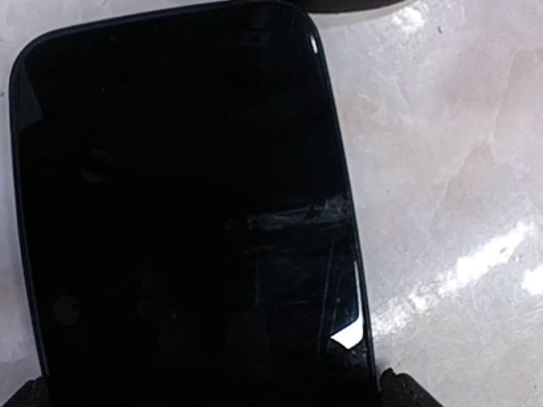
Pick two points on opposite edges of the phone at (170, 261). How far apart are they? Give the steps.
Real size ≈ 7.1 cm
Opposite edges: (25, 280), (358, 238)
Apparent size = √((358 - 25)² + (280 - 238)²) = 336 px
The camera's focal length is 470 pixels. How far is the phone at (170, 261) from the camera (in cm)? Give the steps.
Depth = focal length · real size / apparent size = 470 · 7.1 / 336 = 9.9 cm
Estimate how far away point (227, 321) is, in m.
0.091
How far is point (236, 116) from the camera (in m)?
0.095
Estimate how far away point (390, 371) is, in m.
0.091
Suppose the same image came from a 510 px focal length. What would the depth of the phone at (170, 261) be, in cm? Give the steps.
Depth = focal length · real size / apparent size = 510 · 7.1 / 336 = 10.8 cm
